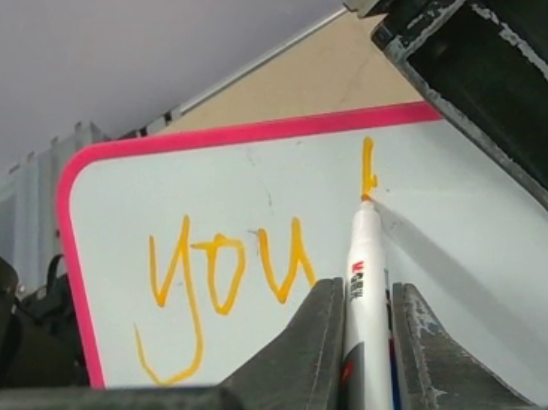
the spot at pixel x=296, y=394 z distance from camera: 8.3 cm.
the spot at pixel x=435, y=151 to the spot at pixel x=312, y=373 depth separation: 8.3 cm.
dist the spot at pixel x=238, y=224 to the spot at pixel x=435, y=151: 7.1 cm.
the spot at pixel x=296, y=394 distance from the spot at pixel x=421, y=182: 10.7 cm.
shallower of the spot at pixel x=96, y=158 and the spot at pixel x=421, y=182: The spot at pixel x=421, y=182.
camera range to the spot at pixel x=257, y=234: 21.0 cm.
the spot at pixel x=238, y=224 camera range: 21.3 cm.
